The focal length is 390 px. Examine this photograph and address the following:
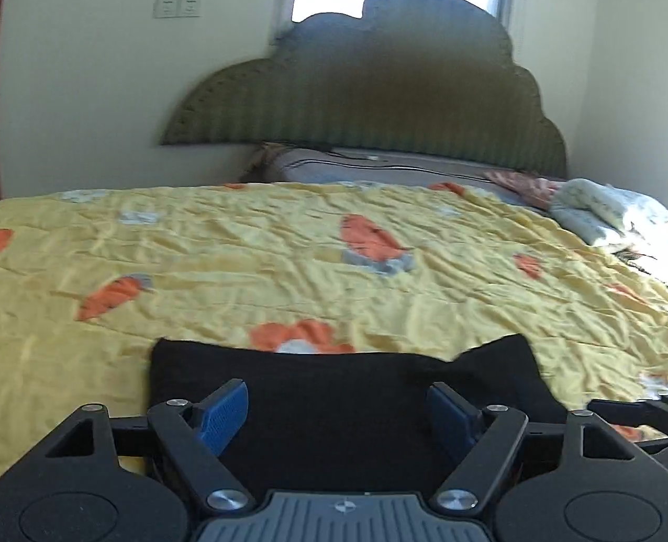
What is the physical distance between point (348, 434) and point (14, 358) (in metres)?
0.280

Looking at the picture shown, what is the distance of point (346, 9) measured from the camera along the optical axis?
1307 mm

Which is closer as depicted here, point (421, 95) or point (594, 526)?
point (594, 526)

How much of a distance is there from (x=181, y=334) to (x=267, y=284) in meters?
0.119

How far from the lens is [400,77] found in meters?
1.423

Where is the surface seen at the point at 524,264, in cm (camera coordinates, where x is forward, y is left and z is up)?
(55.4, -29.3, 1.3)

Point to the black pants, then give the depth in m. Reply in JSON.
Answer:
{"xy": [343, 394], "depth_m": 0.246}

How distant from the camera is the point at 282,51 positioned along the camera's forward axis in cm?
125.1

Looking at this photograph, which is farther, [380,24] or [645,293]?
[380,24]

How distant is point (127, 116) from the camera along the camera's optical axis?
3.914 ft

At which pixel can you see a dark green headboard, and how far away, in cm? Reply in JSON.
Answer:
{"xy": [401, 102], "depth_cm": 147.8}

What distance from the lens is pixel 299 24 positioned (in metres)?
1.224

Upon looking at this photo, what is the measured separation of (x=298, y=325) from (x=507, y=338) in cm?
18.2

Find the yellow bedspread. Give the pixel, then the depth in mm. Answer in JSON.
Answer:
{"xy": [296, 269], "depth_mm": 446}

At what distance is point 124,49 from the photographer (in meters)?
1.078

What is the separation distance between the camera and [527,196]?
116.9cm

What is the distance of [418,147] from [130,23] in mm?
1263

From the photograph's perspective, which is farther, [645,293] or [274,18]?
[274,18]

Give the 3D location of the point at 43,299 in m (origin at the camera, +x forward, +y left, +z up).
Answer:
(0.319, 0.299, -0.024)

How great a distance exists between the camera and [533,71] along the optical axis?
162.4 cm
